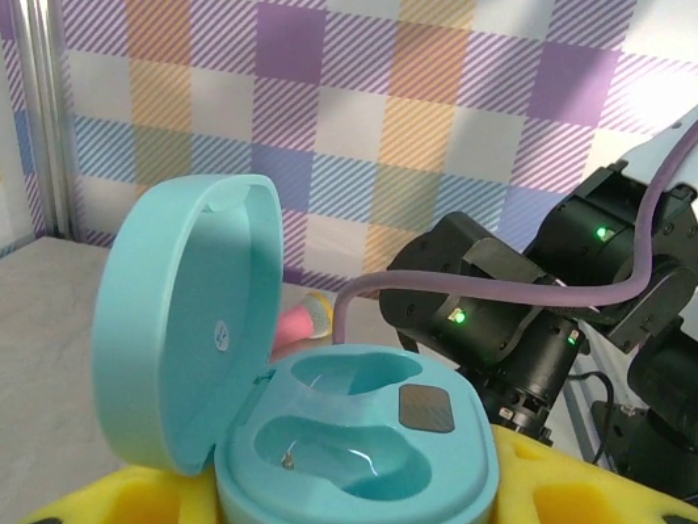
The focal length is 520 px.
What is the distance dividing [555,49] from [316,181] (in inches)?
13.46

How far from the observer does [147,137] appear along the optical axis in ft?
2.42

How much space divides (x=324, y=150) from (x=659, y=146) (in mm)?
472

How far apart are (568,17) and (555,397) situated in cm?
48.9

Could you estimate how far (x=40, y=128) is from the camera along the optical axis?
72.2 cm

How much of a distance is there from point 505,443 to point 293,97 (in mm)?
658

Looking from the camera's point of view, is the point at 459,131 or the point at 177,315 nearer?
the point at 177,315

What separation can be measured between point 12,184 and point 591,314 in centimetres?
74.9

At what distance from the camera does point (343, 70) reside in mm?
657

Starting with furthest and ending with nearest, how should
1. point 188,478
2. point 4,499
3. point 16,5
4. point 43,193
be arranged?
point 43,193, point 16,5, point 4,499, point 188,478

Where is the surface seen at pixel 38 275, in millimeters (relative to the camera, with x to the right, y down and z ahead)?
(-388, 16, 643)

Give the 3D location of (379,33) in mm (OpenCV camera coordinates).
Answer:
(38, -280, 632)

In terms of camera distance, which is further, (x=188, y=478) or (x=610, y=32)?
(x=610, y=32)

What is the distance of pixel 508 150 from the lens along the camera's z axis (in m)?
0.66

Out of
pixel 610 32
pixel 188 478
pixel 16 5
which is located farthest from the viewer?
pixel 16 5

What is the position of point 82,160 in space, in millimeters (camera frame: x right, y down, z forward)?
(-397, -150, 767)

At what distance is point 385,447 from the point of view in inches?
2.86

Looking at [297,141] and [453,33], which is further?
[297,141]

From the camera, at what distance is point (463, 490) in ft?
0.20

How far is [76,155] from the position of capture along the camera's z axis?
0.77 metres

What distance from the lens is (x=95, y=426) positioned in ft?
1.42

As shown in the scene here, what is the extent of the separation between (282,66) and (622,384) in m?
0.56

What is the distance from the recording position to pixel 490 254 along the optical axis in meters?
0.25
